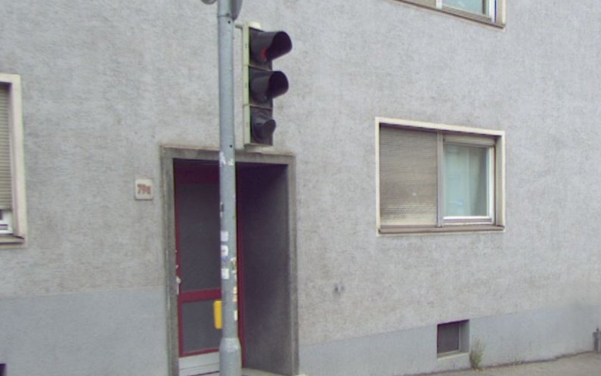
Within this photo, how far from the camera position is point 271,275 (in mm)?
8252

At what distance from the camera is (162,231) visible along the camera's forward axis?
7.06 meters

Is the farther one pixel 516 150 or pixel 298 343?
pixel 516 150

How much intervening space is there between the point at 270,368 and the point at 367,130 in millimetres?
2874

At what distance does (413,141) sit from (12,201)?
16.6 ft

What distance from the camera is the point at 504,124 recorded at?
1057 cm

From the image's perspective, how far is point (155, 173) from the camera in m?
7.06

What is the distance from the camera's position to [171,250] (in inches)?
277

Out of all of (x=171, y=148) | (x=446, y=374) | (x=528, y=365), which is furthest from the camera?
(x=528, y=365)

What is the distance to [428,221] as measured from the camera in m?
9.65

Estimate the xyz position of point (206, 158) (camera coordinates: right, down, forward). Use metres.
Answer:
(-0.98, -0.28, 7.97)

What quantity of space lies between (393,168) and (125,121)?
11.9ft

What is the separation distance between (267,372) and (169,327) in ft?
4.65

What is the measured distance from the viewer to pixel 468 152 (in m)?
10.6

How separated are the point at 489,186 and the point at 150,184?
5.46 metres

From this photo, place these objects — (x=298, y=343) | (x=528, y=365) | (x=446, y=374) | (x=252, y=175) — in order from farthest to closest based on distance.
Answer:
1. (x=528, y=365)
2. (x=446, y=374)
3. (x=252, y=175)
4. (x=298, y=343)

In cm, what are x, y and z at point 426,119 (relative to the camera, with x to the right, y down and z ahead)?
(159, -81, 954)

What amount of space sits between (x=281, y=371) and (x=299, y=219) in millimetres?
1597

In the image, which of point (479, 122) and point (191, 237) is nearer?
point (191, 237)

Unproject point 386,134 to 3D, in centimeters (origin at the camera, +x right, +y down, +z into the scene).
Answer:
(105, -61, 921)

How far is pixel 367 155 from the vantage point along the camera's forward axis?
887cm

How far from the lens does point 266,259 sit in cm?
828

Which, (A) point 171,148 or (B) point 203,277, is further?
(B) point 203,277
